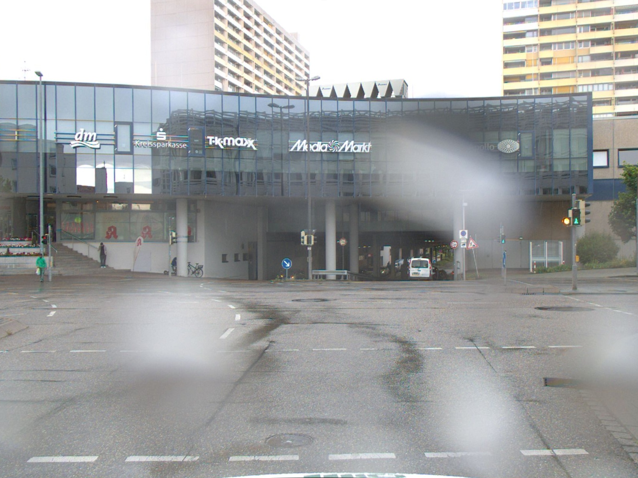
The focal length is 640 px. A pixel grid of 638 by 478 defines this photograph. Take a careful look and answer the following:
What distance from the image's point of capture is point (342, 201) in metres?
52.6

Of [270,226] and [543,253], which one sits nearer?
[543,253]

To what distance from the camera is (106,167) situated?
140 ft

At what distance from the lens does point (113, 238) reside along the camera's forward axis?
4766cm

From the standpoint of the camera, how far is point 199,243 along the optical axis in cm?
4952

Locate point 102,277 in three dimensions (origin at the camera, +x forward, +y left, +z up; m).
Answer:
(42.60, 14.32, -2.38)

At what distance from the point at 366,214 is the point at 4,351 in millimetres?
49447

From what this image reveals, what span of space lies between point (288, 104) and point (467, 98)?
13232 millimetres

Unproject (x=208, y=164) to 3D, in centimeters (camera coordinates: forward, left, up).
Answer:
(4464, 768, 493)

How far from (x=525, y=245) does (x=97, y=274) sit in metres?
34.2

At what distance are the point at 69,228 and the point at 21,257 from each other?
5669 mm

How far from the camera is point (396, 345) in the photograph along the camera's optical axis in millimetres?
9711

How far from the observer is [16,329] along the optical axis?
1160 centimetres

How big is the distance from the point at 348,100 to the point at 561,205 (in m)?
20.2

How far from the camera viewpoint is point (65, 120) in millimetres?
42160

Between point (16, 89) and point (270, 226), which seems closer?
point (16, 89)

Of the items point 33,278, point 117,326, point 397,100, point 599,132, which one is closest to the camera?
point 117,326

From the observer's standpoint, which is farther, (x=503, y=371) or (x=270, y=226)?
(x=270, y=226)

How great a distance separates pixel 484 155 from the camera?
155ft

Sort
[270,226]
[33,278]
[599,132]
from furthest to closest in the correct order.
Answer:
[270,226], [599,132], [33,278]

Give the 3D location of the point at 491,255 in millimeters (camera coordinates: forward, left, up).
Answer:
(54960, -14716, -1375)

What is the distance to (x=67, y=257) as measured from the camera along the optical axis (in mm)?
45222

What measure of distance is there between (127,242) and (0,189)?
30.9ft
